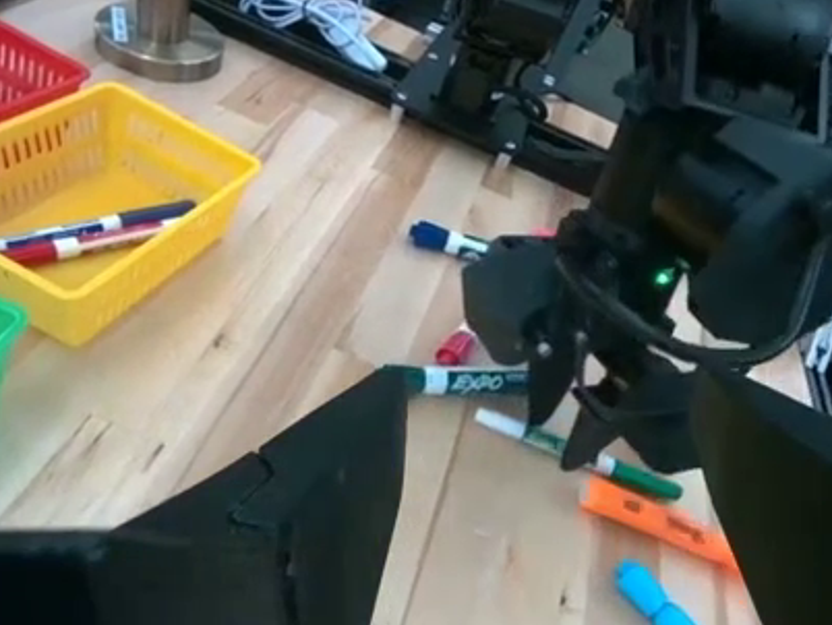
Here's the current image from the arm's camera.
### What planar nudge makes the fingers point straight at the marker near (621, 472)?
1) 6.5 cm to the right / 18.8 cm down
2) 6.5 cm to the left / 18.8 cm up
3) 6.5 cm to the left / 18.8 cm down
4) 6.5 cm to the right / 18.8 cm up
1) 6.5 cm to the right / 18.8 cm down

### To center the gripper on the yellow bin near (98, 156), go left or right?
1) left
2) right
1) left

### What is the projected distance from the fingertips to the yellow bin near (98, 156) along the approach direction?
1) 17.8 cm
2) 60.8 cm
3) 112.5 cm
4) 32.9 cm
4) 32.9 cm

